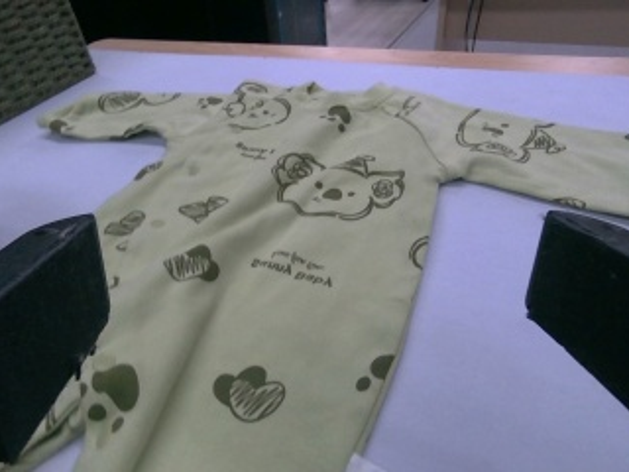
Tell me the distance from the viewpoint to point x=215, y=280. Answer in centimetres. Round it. I'd say 23 centimetres.
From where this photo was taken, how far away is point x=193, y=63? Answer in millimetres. Around 521 millimetres.
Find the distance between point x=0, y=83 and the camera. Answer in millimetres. Approximately 425 millimetres.
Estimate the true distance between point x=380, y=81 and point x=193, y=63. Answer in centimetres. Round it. Around 24 centimetres.
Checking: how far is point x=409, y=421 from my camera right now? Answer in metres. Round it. Somewhere near 0.17 metres.
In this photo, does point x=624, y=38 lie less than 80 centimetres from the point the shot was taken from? No
